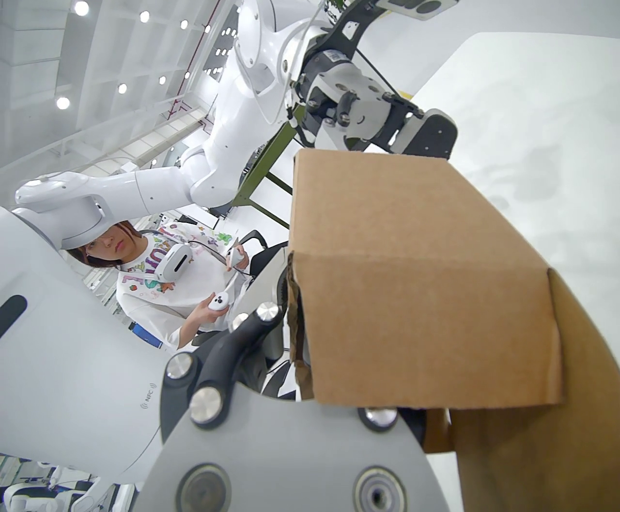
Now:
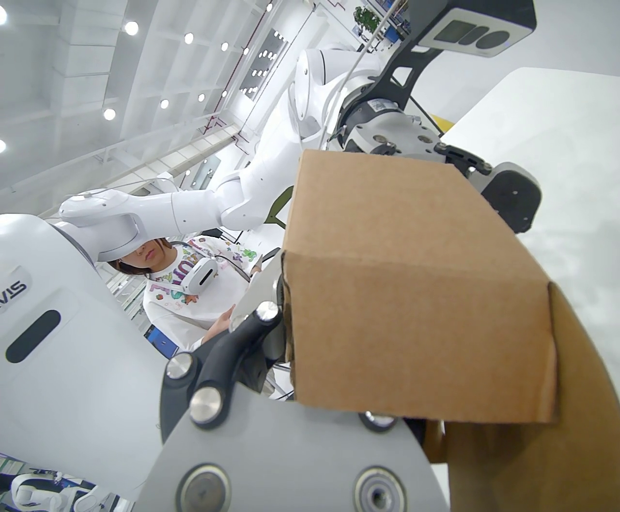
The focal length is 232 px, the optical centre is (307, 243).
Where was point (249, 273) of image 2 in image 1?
[226, 256]
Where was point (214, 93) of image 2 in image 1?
[176, 75]
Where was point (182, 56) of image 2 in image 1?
[138, 36]
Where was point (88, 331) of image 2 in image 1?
[58, 317]
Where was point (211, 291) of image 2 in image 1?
[188, 277]
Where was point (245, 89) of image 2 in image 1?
[210, 69]
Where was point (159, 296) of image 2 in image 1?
[132, 287]
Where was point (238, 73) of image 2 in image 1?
[200, 53]
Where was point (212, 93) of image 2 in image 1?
[174, 75]
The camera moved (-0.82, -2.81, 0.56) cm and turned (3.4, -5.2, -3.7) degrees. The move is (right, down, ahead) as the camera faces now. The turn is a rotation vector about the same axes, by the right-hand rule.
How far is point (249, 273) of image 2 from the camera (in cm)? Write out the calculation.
Same point in image 1: (226, 256)
Lens distortion: small
With the camera's turn undone = (226, 256) rotated by (-3.4, 5.2, 3.7) degrees = (248, 265)
Shift in y = 265 - 273 = -8 px, too small to triangulate
Estimated depth ≈ 93.3 cm
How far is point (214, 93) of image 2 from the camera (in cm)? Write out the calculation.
Same point in image 1: (176, 75)
Lens distortion: too large to triangulate
Estimated depth ≈ 557.4 cm
